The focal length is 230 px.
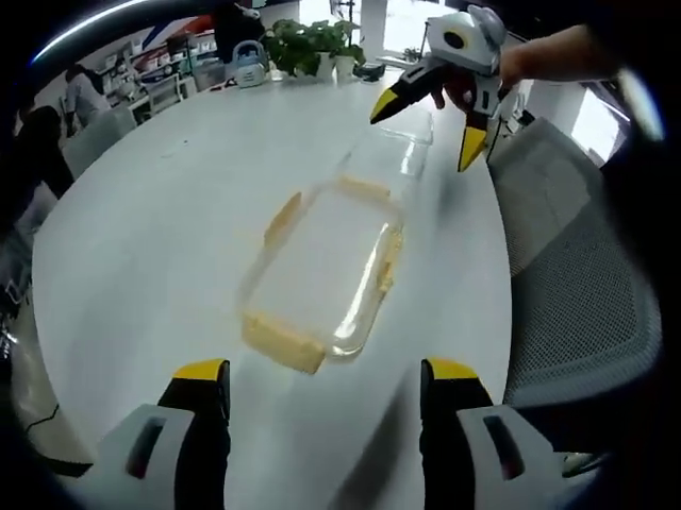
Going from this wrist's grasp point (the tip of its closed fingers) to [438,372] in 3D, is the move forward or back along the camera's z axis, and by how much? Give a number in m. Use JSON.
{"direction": "back", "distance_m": 0.035}

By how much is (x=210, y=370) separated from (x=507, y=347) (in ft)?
0.749

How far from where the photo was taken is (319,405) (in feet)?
0.433

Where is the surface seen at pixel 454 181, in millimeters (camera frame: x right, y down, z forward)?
(174, -113, 288)

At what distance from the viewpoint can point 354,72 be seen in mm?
664

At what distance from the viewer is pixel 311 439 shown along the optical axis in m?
0.116

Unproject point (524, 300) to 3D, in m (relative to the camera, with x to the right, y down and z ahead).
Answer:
(0.210, 0.048, 0.185)

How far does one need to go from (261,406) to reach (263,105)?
0.641m

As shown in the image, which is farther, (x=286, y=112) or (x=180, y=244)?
(x=286, y=112)

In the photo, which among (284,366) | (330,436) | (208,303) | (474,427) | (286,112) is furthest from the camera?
(286,112)

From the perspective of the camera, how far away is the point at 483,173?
0.315 metres

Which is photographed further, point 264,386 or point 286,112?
point 286,112

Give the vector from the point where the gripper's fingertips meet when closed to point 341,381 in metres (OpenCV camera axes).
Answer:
(0.005, 0.038, 0.018)

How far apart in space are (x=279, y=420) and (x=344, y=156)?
1.054 feet

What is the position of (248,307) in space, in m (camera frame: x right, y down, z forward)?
(-0.073, 0.041, 0.172)

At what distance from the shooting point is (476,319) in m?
0.169

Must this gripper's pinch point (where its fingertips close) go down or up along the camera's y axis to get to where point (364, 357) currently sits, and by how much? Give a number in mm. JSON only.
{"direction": "down", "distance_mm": 23}

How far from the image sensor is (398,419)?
4.94 inches

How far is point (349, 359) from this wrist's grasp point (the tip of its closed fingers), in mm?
38

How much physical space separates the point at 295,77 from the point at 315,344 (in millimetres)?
926

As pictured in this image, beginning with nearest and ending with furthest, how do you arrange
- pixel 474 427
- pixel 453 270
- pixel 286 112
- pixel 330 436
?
pixel 474 427, pixel 330 436, pixel 453 270, pixel 286 112

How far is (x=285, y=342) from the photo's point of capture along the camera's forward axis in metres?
0.157

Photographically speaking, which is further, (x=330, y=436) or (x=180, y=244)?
(x=180, y=244)

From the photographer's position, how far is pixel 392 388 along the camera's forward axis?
14.0 centimetres

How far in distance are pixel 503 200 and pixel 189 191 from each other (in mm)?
498

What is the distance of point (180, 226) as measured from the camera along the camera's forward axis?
0.223 m

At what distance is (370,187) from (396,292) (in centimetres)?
13.8
